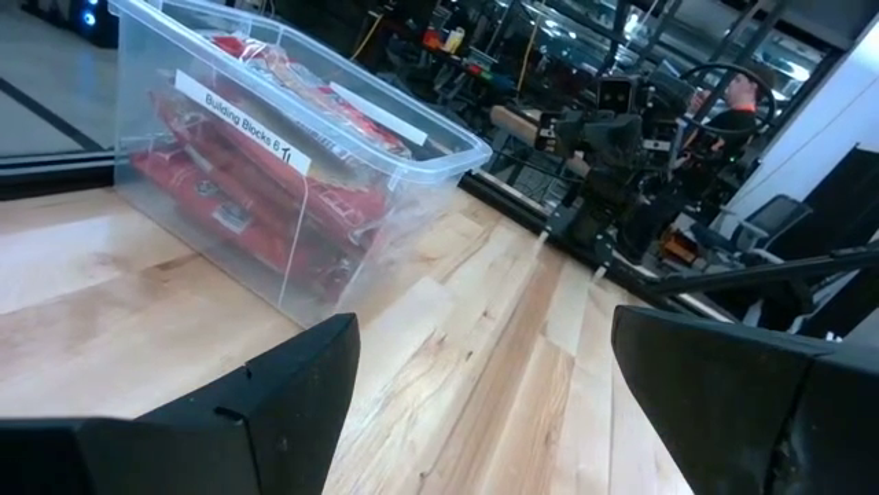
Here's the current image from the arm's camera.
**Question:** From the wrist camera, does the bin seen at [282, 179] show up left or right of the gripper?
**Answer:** Left.

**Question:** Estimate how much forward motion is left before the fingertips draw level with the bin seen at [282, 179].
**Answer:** 18.8 centimetres.

